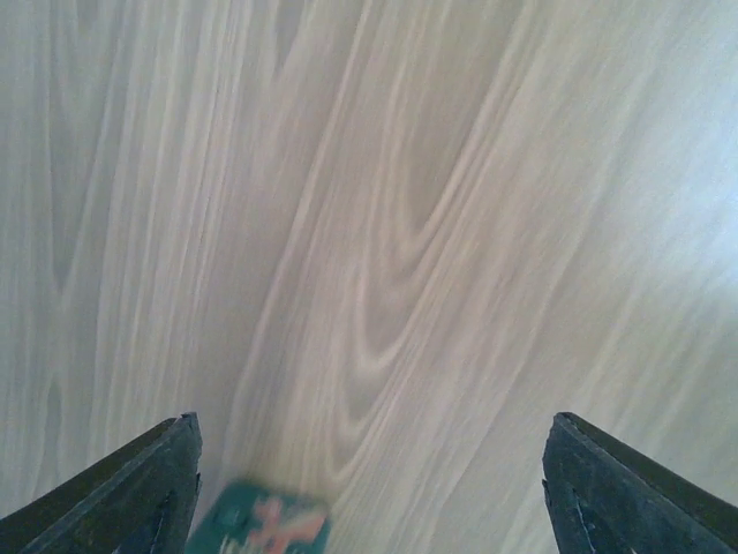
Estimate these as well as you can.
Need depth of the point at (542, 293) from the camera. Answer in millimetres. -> ~187 mm
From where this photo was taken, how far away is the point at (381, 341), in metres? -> ~0.204 m
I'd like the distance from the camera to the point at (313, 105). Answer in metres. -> ~0.186 m
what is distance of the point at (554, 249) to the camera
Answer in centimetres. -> ~18.2 cm
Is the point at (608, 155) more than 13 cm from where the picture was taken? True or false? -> true
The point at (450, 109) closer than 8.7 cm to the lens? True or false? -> false
